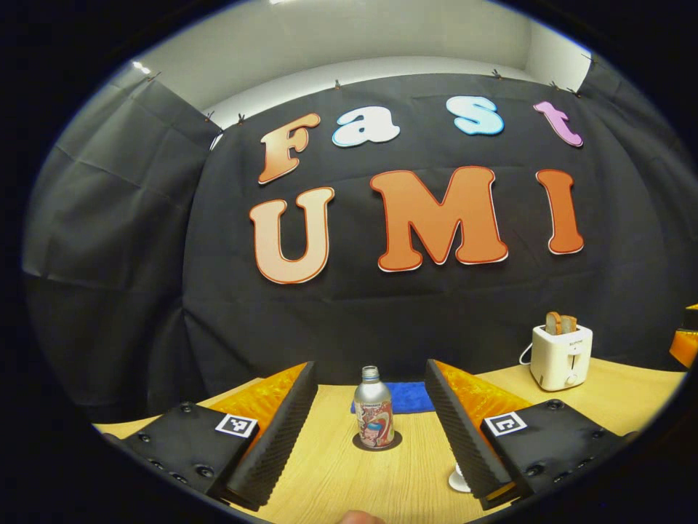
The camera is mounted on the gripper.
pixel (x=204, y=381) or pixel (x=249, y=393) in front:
Pixel (x=249, y=393)
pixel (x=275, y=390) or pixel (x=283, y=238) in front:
Pixel (x=275, y=390)
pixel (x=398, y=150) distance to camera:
66.1 cm
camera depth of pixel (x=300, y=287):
67.1 cm
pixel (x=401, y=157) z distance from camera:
65.1 cm
